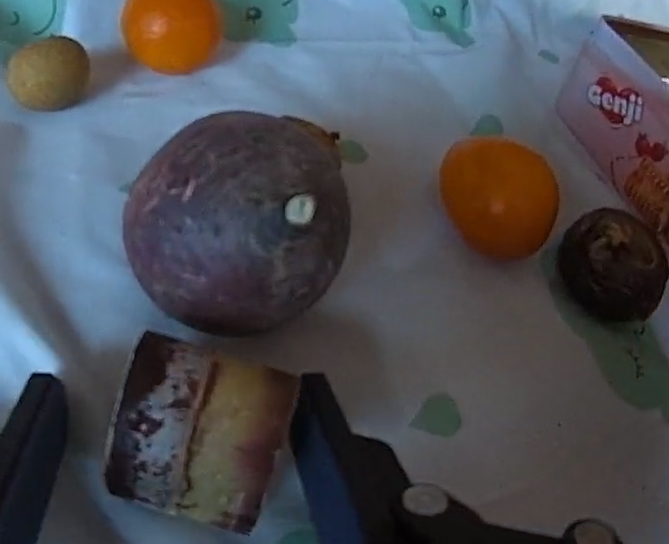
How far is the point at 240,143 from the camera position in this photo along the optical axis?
0.377 ft

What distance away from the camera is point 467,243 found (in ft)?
0.585

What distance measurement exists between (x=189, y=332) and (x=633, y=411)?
128 mm

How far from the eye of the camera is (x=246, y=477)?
100 mm

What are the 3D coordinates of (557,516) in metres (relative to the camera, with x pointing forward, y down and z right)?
(0.131, 0.059, 0.059)

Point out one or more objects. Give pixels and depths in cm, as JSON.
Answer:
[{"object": "large purple fruit", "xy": [237, 223], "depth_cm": 10.9}, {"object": "dark fruit", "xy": [612, 264], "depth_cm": 16.6}, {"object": "small tan fruit", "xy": [46, 74], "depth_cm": 15.9}]

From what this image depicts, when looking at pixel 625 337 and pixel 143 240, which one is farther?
pixel 625 337

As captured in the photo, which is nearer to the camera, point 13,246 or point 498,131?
point 13,246

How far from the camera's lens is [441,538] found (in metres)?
0.077

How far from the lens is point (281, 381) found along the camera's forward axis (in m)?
0.104

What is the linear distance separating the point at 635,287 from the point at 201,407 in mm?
135

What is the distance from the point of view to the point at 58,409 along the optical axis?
0.103 meters

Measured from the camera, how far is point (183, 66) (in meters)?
0.192

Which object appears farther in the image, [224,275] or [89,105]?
[89,105]

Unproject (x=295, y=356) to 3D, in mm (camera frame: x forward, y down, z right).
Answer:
(141, 20, -9)

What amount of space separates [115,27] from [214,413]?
0.553ft

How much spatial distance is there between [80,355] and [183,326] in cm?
2.5

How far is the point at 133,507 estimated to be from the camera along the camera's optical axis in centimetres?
10.6
